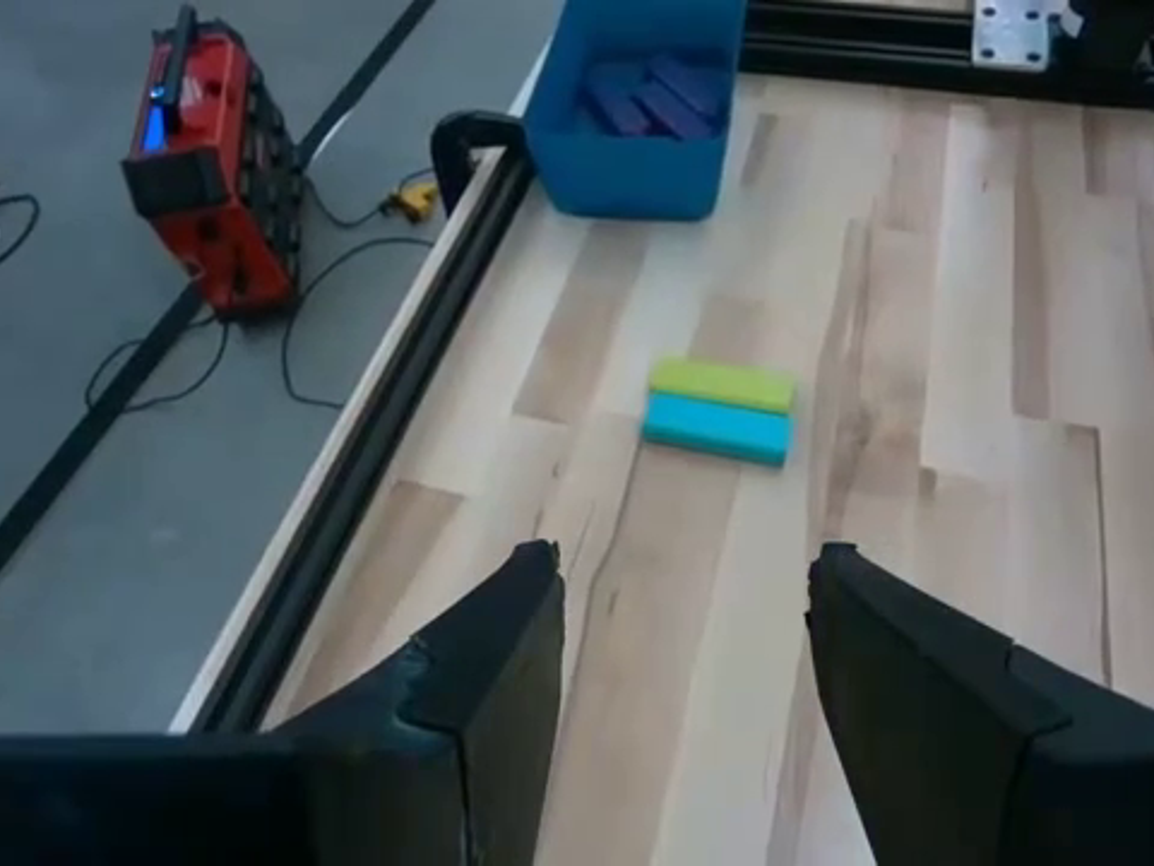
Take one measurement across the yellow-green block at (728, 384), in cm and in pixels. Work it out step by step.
Actual size ~ 7.6 cm
Edge pixels: (653, 371), (793, 396)
Size in the image = sqrt((793 - 653)**2 + (396 - 371)**2) = 142 px
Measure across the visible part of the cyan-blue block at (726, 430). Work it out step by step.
Actual size ~ 7.3 cm
Edge pixels: (647, 415), (787, 442)
Size in the image = sqrt((787 - 647)**2 + (442 - 415)**2) = 143 px
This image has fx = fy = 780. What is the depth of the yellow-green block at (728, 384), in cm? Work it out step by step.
Distance from the camera = focal length * actual size / size in the image = 780 * 7.6 / 142 = 41.7 cm
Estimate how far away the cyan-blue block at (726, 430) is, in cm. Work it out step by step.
Distance from the camera = focal length * actual size / size in the image = 780 * 7.3 / 143 = 39.8 cm
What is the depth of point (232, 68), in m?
1.516
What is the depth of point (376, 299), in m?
1.658
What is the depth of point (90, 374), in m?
1.611
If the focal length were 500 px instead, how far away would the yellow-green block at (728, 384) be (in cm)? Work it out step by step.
Distance from the camera = focal length * actual size / size in the image = 500 * 7.6 / 142 = 26.8 cm
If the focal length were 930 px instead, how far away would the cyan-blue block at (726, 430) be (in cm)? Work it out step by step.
Distance from the camera = focal length * actual size / size in the image = 930 * 7.3 / 143 = 47.5 cm
